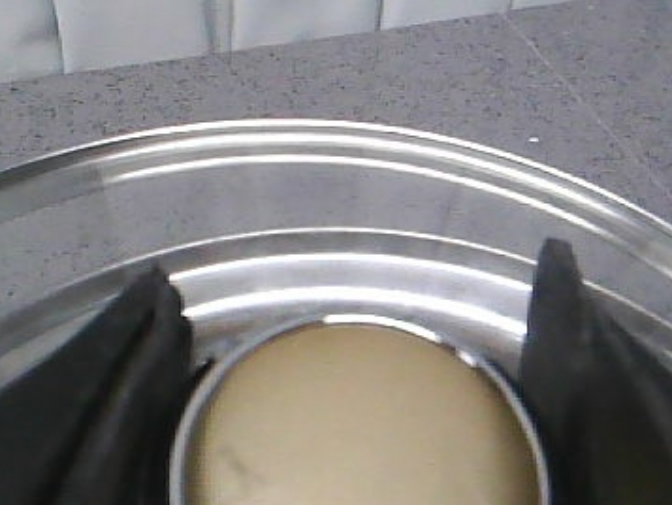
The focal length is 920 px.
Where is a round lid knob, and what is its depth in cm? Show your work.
Position in the image: (356, 458)
Endpoints: (174, 476), (544, 476)
Apparent size = 544 - 174 = 370 px
True size ≈ 3.8 cm
Distance from the camera = focal length × true size / apparent size = 920 × 3.8 / 370 = 9.4 cm
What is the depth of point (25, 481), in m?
0.07
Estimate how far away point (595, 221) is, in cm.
19.4
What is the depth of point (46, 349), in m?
0.19
